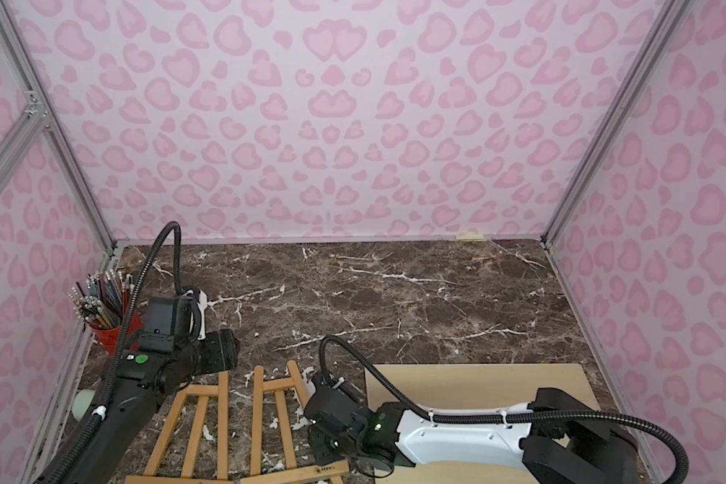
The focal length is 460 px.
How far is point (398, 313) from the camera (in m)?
1.088
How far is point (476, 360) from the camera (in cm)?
100.9
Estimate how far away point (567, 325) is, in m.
1.062
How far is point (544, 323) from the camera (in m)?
1.068
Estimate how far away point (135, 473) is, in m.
0.860
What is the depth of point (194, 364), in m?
0.697
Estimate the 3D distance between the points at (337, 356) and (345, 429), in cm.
35.1
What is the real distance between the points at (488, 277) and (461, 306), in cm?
12.4
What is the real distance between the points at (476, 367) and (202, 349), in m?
0.590
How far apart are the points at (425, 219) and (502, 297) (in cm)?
28.1
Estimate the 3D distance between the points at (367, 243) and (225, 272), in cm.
38.0
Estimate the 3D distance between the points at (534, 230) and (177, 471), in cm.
107.1
